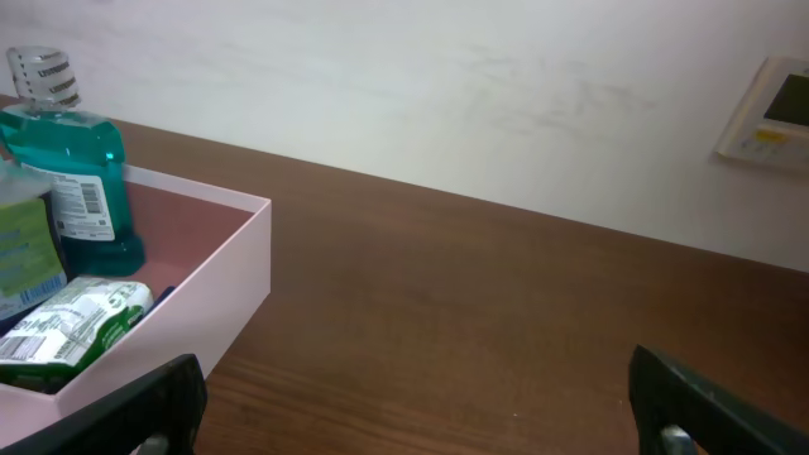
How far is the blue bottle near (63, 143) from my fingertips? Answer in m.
approx. 0.311 m

